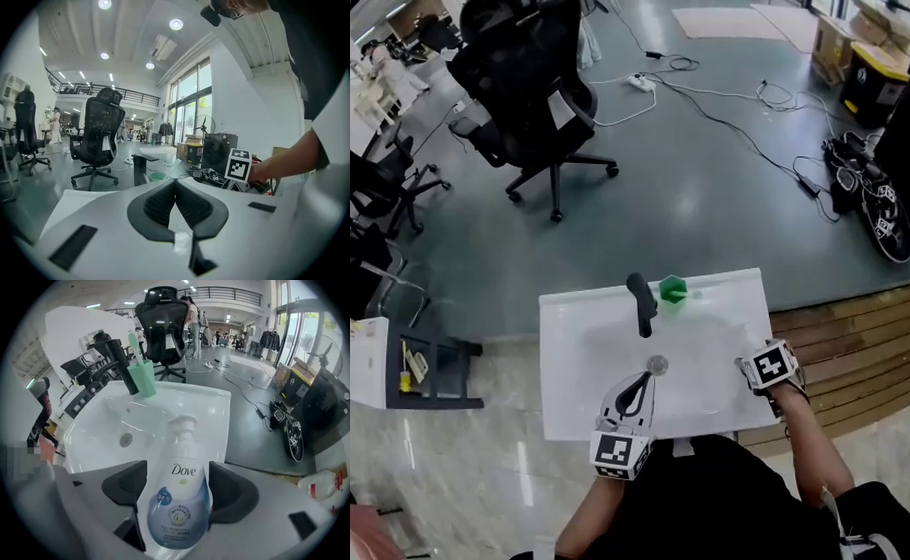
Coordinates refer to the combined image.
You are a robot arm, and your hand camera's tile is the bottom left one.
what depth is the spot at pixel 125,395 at 11.6 in
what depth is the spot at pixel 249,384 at 44.9 in
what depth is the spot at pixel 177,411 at 8.1 in
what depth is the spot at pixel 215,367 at 60.3 in
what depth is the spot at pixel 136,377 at 7.2 in
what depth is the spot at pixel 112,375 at 72.0 in
